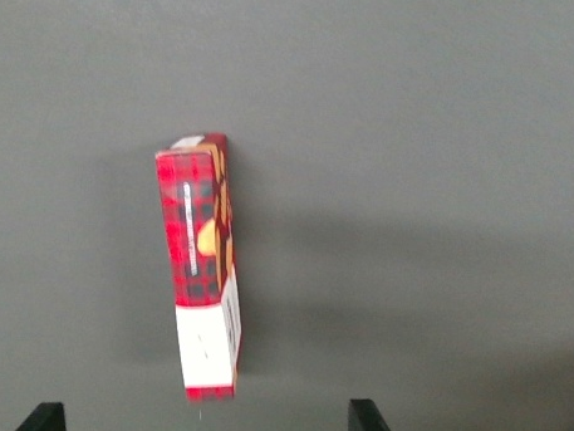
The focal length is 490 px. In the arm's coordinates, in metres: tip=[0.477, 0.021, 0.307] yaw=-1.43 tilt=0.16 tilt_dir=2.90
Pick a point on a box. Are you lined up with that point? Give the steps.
Box: at (201, 269)
Where the gripper would land: (243, 202)
Gap right in the picture ~ -0.029 m
Gap up in the picture ~ -0.031 m
Picture right, in the arm's axes = (cos(yaw), sin(yaw)) = (cos(-1.43), sin(-1.43)) = (0.140, -0.990)
Picture up, in the arm's axes = (-sin(yaw), cos(yaw)) = (0.990, 0.140)
Move = gap right * picture right + gap up * picture up = -0.029 * (0.140, -0.990) + (-0.031) * (0.990, 0.140) = (-0.035, 0.024) m
Goal = tip + move = (0.477, 0.021) + (-0.035, 0.024) = (0.442, 0.045) m
Distance to move = sqrt((-0.035)**2 + 0.024**2) = 0.042 m
Lined up (within 0.02 m)? 0.042 >= 0.02, so no
